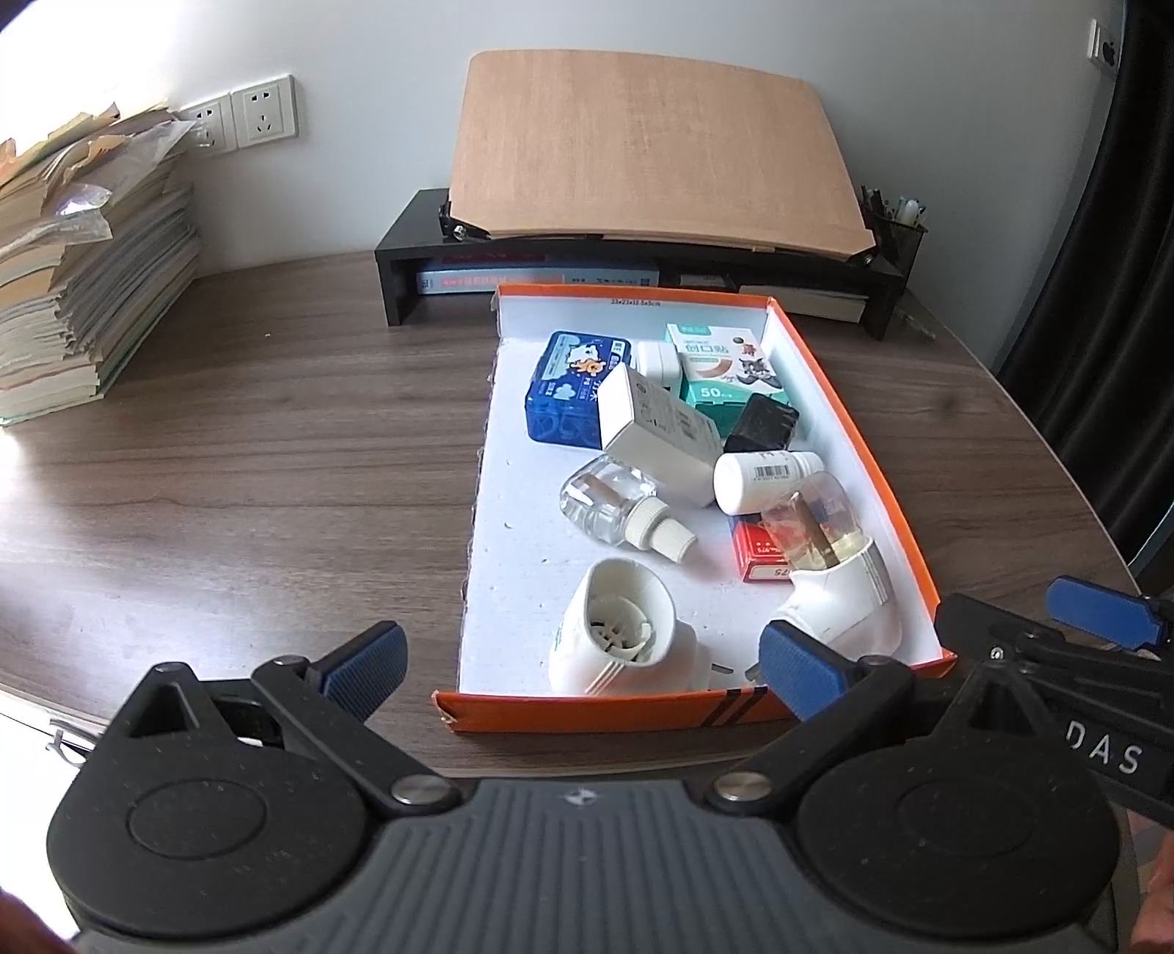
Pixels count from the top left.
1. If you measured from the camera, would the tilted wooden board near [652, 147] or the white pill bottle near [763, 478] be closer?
the white pill bottle
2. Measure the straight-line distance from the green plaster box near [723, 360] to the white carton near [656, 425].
approximately 4.8 in
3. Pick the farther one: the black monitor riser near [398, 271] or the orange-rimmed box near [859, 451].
the black monitor riser
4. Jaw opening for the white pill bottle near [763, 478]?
approximately 1.2 in
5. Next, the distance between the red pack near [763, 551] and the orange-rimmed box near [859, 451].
approximately 3.5 in
